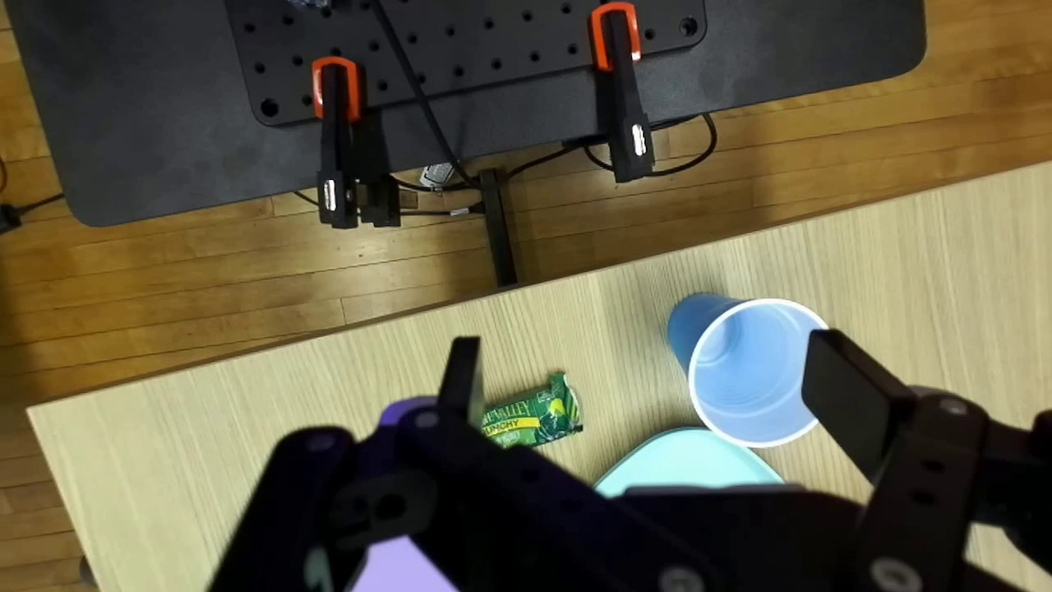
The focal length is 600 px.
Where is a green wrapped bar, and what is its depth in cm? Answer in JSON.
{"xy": [531, 419], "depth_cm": 45.8}
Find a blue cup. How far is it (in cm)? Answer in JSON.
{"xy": [751, 370], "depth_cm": 43.8}
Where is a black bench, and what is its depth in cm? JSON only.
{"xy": [165, 148], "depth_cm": 41.1}
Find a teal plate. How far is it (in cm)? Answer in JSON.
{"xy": [691, 460], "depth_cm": 49.2}
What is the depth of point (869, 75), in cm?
41.8
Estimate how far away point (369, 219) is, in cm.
47.3
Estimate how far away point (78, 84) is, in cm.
40.3
